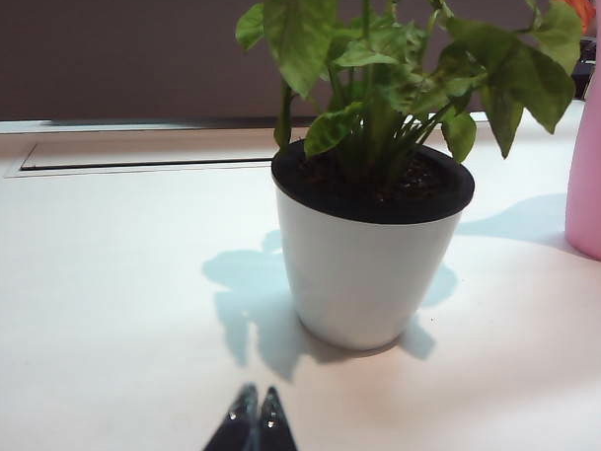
how about the spot at [432, 244], is it farther than 20 cm from the camera
Return JSON.
Answer:
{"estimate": true}
what depth is the spot at [568, 197] at
In cm, please. Return JSON.
Answer:
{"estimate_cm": 46.3}
is the spot at [442, 204] further away than 60 cm from cam
Return JSON.
Answer:
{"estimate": false}
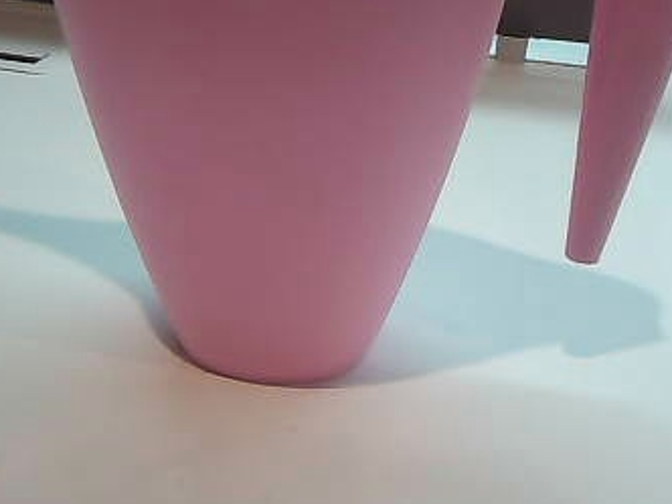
how about the spot at [65, 19], is it farther than 10 cm from the camera
Return JSON.
Answer:
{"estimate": true}
what depth is the spot at [23, 420] at
In cm, please. Return JSON.
Answer:
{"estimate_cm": 33.4}
is the spot at [179, 171] further away than 70 cm from cam
Return JSON.
Answer:
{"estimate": false}
